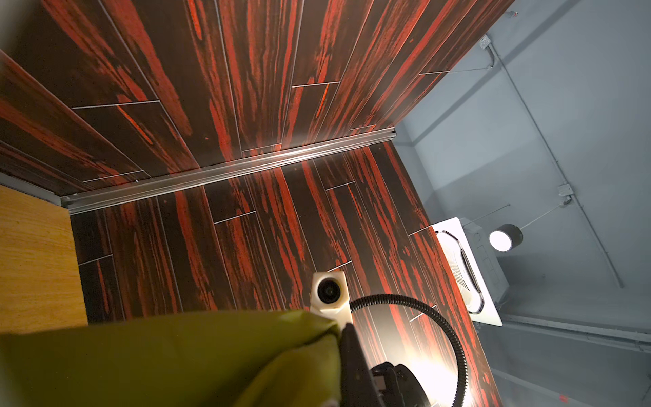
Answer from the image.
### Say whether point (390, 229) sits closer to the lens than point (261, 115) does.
No

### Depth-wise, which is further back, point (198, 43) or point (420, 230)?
Point (420, 230)

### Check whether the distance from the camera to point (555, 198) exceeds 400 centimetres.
No

